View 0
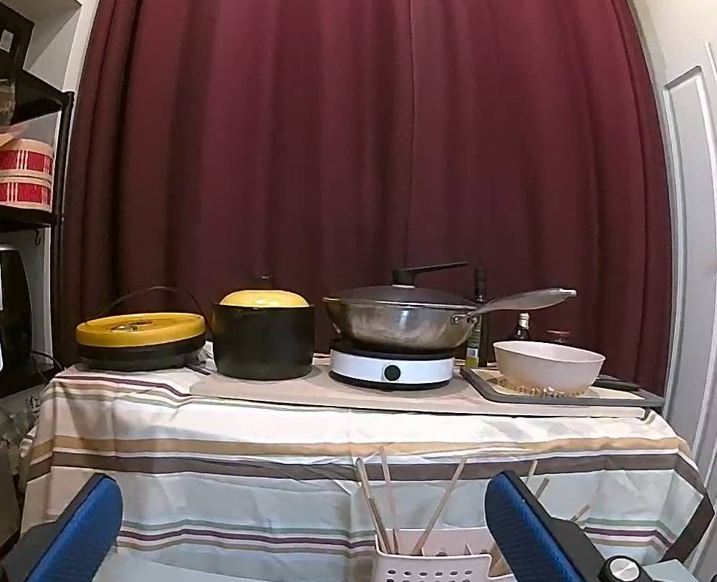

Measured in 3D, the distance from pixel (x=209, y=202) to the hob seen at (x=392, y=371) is 70.8 cm.
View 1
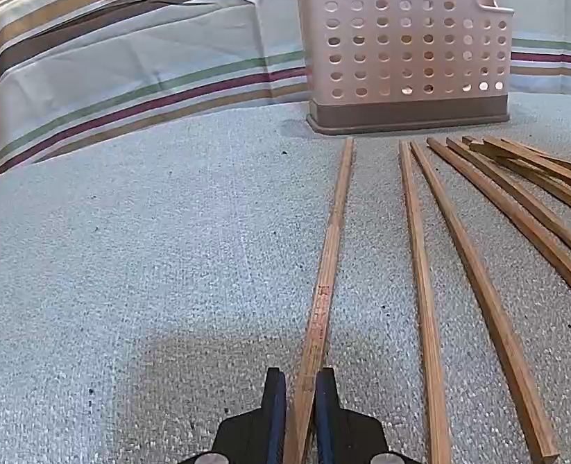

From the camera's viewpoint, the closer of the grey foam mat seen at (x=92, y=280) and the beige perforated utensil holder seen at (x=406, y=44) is the grey foam mat.
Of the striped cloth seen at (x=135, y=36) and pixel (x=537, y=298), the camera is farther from the striped cloth seen at (x=135, y=36).
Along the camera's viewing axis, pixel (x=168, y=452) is 11.3 cm out.
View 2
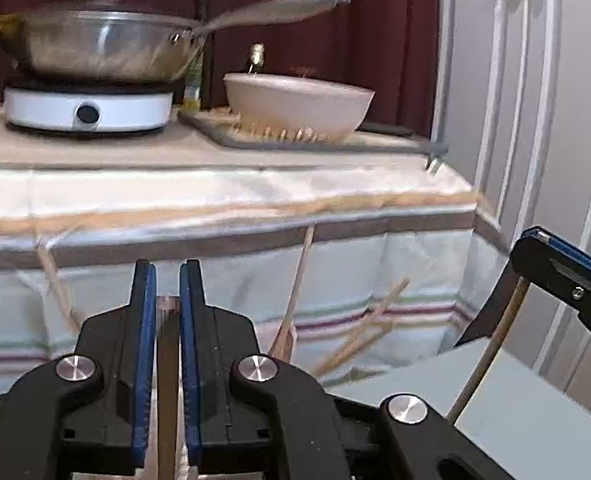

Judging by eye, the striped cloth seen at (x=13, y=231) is 43.1 cm from the camera.
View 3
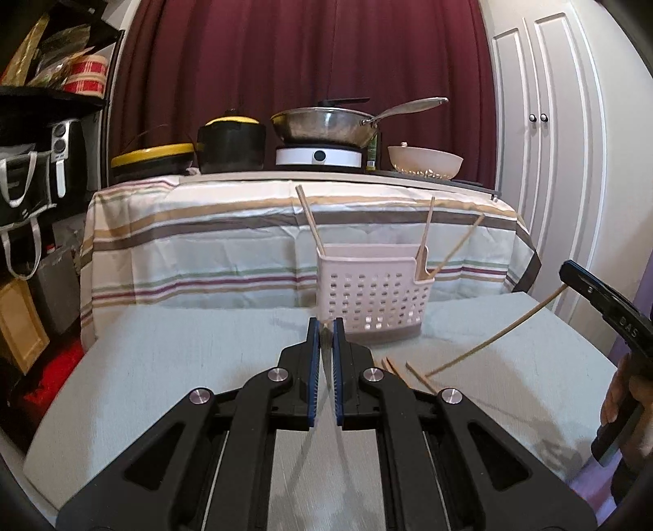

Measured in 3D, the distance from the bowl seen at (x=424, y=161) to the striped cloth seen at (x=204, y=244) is 58.0 cm.
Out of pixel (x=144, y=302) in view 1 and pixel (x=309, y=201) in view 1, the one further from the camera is pixel (x=309, y=201) in view 1.
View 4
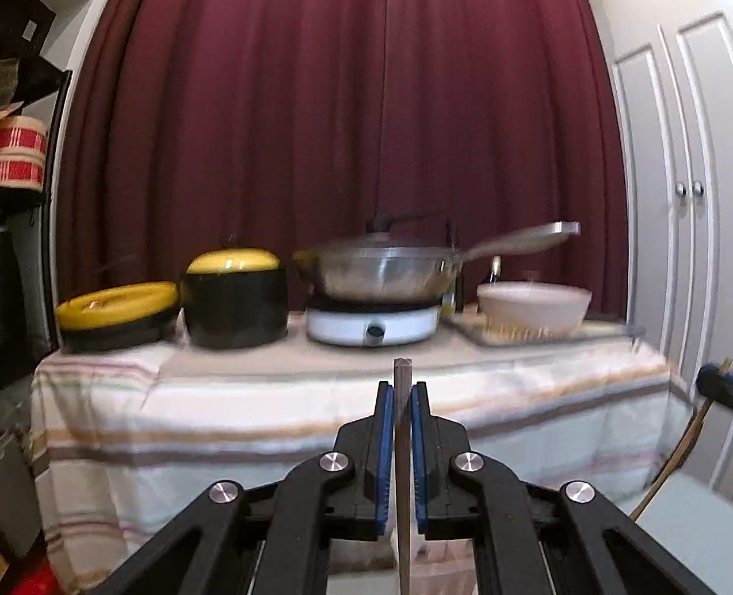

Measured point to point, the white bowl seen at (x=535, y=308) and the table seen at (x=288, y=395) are 41.6 cm apart.
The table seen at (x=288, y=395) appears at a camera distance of 48.2 cm.
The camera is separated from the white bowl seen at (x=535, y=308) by 54.6 cm.
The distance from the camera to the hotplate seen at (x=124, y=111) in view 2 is 56.0 cm.
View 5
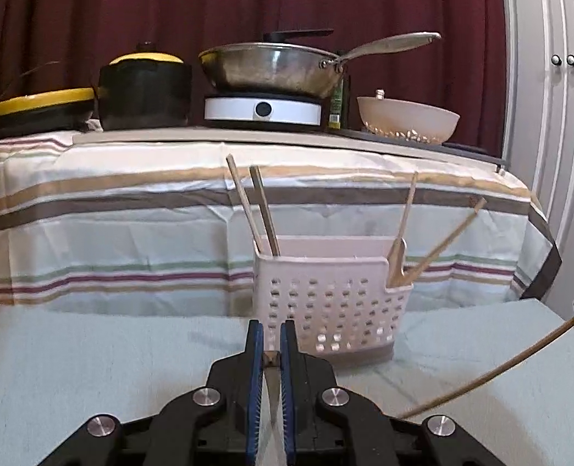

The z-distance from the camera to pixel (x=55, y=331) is 37.5 cm.
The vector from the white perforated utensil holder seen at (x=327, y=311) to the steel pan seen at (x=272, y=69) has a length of 44.4 cm.
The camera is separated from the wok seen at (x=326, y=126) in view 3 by 55.9 cm.
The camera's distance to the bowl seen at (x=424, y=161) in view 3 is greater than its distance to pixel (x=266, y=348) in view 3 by 23.1 cm.
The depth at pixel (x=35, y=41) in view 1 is 45.2 cm.
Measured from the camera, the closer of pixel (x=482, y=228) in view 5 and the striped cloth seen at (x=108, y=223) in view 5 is the striped cloth seen at (x=108, y=223) in view 5.
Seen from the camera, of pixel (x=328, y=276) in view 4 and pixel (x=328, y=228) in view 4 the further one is pixel (x=328, y=228) in view 4.
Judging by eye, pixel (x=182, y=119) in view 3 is 80.2 cm from the camera.
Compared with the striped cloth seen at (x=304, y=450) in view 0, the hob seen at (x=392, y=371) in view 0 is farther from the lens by 11.5 cm.
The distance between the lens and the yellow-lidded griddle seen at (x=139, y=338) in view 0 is 76.3 cm.
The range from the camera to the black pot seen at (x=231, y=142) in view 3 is 59.1 cm.
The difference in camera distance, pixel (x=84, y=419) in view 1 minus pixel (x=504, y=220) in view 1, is -7.6 cm.
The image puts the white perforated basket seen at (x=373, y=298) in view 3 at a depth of 35.7 cm.
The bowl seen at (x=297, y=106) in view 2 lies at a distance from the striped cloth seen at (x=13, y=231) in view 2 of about 39.2 cm.
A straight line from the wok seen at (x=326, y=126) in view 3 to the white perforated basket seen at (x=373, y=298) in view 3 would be 44.4 cm long.
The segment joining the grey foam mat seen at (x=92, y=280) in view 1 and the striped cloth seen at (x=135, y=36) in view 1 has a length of 39.3 cm.
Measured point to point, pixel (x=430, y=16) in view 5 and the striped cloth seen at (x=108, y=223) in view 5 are 115.6 cm apart.
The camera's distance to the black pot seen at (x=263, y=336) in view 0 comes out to 82.1 cm.
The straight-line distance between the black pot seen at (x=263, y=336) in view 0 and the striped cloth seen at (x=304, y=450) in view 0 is 25.8 cm.
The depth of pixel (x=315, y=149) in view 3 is 58.1 cm.
